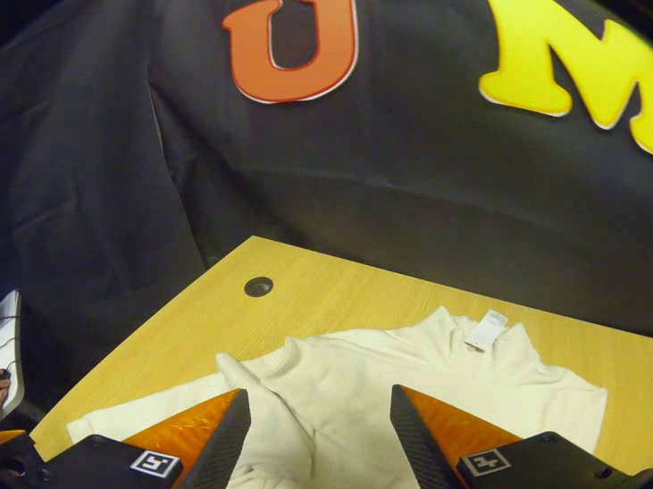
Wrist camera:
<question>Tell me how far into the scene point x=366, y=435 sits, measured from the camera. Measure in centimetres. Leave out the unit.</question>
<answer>24.5</answer>
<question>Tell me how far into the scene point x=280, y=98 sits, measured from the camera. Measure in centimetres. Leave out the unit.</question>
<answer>45.9</answer>
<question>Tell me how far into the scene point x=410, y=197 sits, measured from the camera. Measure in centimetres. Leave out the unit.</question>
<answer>43.4</answer>
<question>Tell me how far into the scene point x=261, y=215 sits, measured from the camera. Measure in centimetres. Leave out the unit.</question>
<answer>64.1</answer>
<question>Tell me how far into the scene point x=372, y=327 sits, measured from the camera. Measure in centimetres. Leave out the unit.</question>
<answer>40.7</answer>
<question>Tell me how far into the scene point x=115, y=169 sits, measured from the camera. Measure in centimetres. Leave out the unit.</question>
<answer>57.5</answer>
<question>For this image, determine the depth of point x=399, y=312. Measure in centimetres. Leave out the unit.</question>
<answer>43.1</answer>
